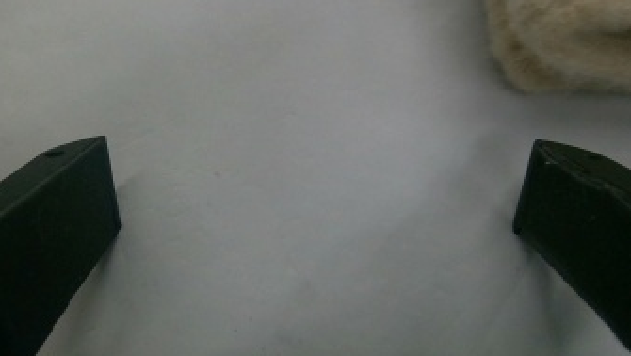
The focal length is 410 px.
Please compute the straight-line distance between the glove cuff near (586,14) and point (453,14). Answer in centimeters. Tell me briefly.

Taking depth into account, the glove cuff near (586,14) and point (453,14) are 4.4 centimeters apart.

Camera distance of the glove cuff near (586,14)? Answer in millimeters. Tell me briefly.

Seen from the camera, the glove cuff near (586,14) lies at a depth of 87 millimeters.

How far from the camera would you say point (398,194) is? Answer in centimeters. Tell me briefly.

In camera coordinates, point (398,194) has a depth of 10.1 centimeters.

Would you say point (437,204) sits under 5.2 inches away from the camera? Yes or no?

yes

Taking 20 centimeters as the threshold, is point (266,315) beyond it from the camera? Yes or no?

no

